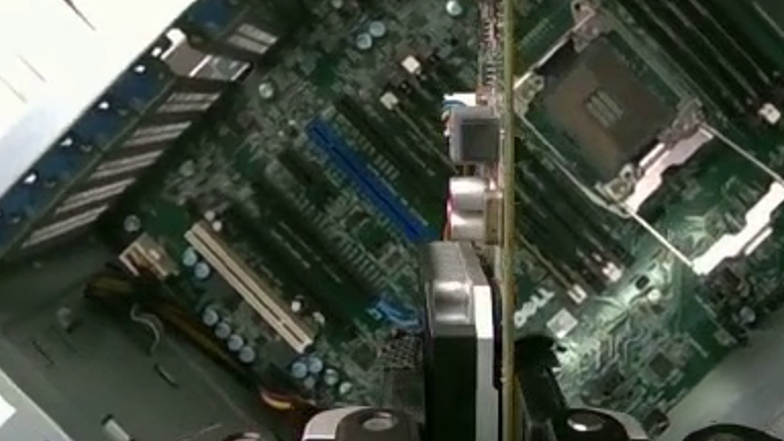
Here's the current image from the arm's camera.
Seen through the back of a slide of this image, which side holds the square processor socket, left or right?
Left.
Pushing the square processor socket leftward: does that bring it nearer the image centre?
Yes.
